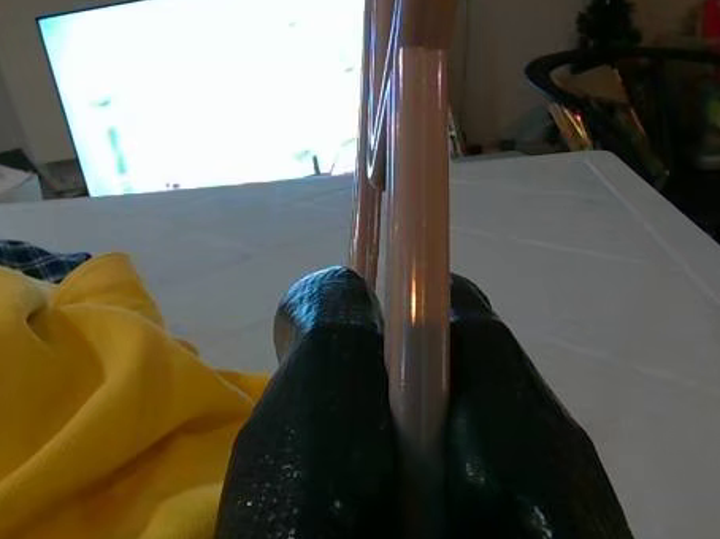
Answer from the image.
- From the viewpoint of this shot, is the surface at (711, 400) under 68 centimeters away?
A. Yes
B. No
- A.
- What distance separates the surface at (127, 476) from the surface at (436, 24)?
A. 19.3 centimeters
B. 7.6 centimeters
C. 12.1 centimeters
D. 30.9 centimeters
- C.
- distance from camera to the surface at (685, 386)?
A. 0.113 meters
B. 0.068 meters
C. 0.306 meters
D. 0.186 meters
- C.
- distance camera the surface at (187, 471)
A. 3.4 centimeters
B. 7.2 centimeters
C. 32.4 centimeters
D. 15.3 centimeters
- D.
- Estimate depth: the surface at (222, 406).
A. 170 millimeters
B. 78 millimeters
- A.
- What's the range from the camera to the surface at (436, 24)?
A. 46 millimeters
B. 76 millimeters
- B.
